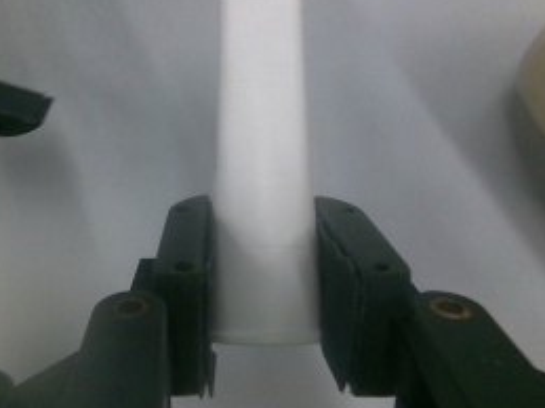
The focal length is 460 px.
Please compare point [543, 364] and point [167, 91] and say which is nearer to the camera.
Point [543, 364]
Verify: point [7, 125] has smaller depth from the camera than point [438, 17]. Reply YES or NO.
YES
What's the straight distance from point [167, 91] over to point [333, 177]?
Approximately 2.9 in
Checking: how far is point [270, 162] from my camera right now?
Approximately 3.3 in
